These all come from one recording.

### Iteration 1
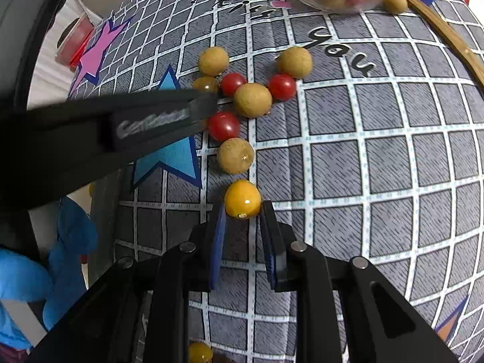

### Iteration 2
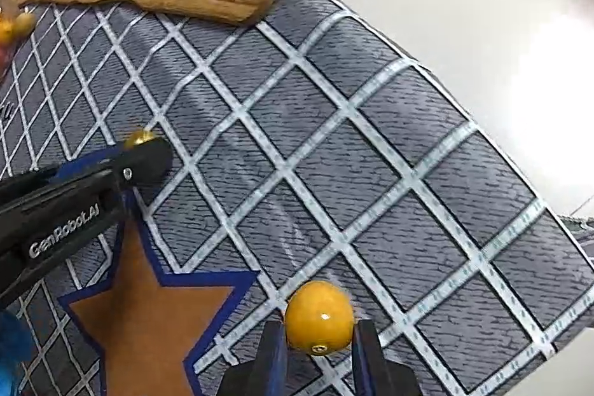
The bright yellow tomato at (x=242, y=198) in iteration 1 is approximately twenty-two millimetres in width.
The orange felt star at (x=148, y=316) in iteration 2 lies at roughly two hundred one millimetres from the camera.
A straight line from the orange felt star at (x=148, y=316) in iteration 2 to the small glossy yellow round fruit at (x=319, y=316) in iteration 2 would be one hundred twenty-nine millimetres long.
